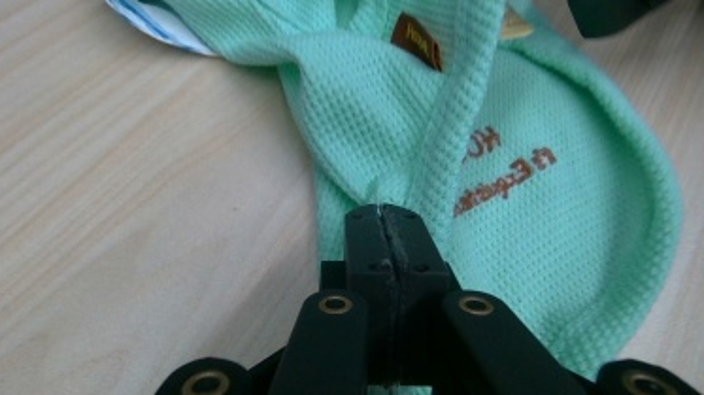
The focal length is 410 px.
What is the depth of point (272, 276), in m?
0.128
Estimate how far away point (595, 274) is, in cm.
13.4
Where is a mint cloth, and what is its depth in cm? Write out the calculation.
Pixel: (502, 142)
Endpoints: (183, 21), (676, 241)
Size in pixels = sqrt((676 - 183)^2 + (241 - 21)^2) = 540 px
Physical size ≈ 19.2 cm
Distance from the camera = focal length * physical size / size in pixels = 410 * 19.2 / 540 = 14.6 cm
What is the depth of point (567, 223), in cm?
14.0
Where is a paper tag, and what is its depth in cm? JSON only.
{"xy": [412, 38], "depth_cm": 14.8}
